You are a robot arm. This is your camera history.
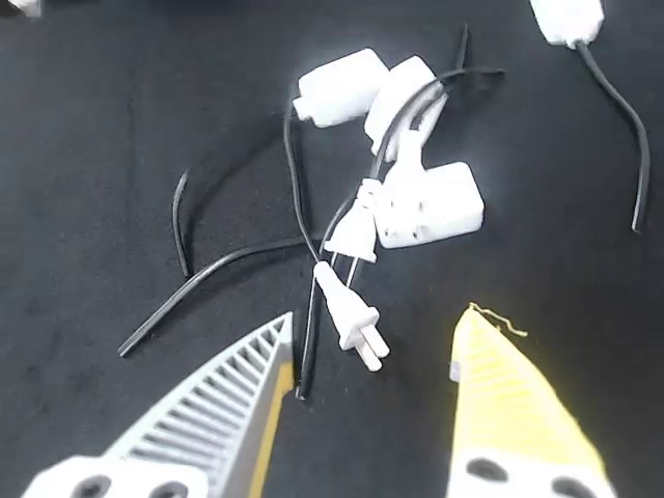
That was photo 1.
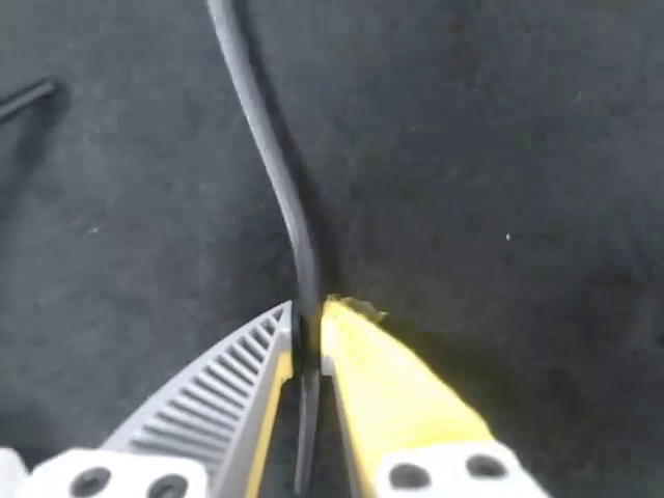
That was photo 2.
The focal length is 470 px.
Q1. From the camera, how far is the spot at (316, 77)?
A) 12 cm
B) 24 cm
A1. A

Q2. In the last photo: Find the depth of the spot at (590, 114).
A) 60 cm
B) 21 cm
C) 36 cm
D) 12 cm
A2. D

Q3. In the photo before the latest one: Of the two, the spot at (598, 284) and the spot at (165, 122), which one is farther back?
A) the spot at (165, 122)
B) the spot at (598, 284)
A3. A

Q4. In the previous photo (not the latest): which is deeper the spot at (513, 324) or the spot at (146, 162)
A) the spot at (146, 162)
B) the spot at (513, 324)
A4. A

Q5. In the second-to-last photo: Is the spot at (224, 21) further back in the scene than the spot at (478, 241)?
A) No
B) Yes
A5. B

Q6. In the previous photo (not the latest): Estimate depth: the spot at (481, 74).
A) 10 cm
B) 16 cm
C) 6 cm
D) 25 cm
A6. D

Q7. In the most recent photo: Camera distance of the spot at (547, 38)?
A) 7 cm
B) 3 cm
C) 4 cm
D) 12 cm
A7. D

